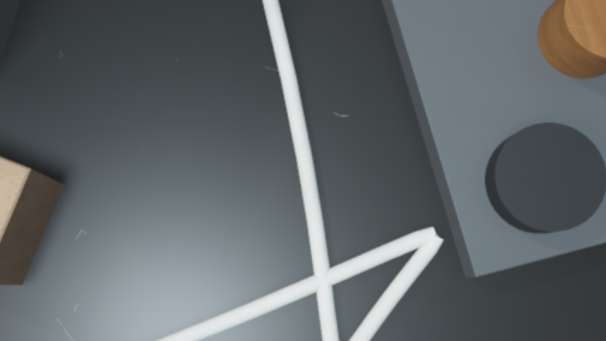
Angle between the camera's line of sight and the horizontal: 79°
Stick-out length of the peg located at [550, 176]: 0.01m
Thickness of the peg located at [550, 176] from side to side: 0.04m
